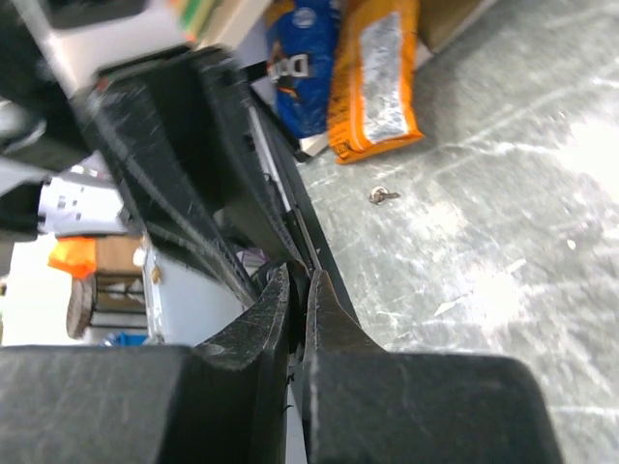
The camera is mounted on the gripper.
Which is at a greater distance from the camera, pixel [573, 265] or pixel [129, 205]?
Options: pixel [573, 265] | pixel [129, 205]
pixel [573, 265]
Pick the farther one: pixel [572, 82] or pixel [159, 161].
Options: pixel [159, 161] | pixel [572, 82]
pixel [572, 82]
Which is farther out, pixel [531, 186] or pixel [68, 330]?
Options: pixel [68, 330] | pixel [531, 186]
pixel [68, 330]
